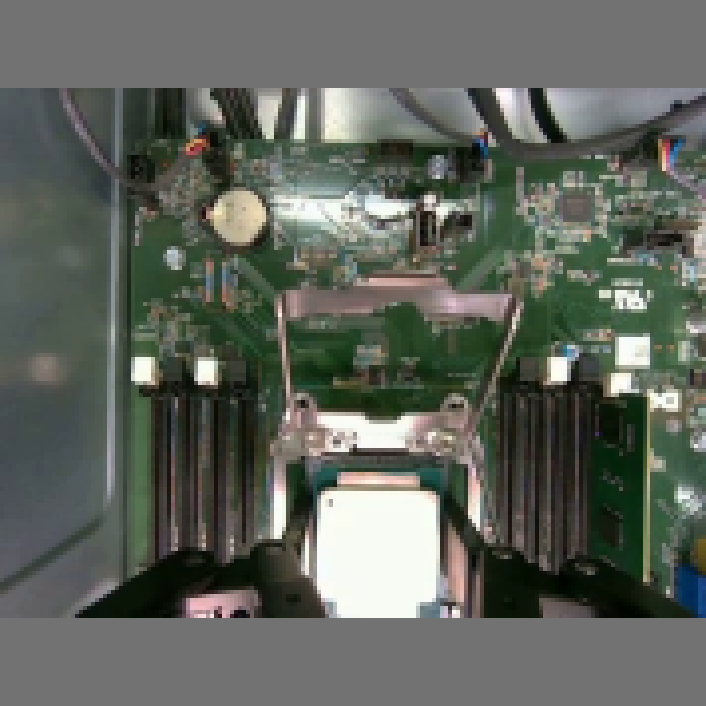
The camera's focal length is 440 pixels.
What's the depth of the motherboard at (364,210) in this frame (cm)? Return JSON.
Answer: {"answer_cm": 15.9}
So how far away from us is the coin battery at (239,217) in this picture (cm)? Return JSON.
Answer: {"answer_cm": 15.3}
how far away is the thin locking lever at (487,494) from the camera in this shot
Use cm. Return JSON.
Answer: {"answer_cm": 15.6}
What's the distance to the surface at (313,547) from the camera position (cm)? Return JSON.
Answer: {"answer_cm": 14.7}
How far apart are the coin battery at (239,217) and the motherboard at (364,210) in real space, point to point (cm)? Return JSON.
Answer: {"answer_cm": 4.5}
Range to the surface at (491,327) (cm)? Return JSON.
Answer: {"answer_cm": 16.0}
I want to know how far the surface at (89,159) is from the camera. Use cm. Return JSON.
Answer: {"answer_cm": 13.4}
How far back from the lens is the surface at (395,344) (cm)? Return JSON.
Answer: {"answer_cm": 15.9}
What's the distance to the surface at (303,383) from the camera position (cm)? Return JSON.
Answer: {"answer_cm": 15.8}
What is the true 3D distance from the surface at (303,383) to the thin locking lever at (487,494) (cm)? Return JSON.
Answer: {"answer_cm": 7.7}
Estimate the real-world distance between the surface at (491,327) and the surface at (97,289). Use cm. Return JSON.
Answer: {"answer_cm": 13.5}
